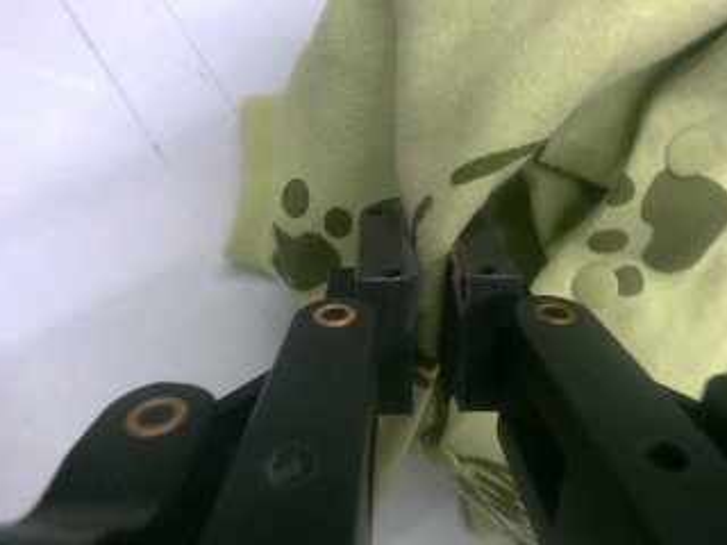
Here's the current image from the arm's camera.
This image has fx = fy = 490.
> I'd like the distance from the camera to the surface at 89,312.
157mm
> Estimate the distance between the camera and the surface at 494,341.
83mm
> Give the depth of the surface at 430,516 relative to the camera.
161mm
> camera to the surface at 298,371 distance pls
67mm
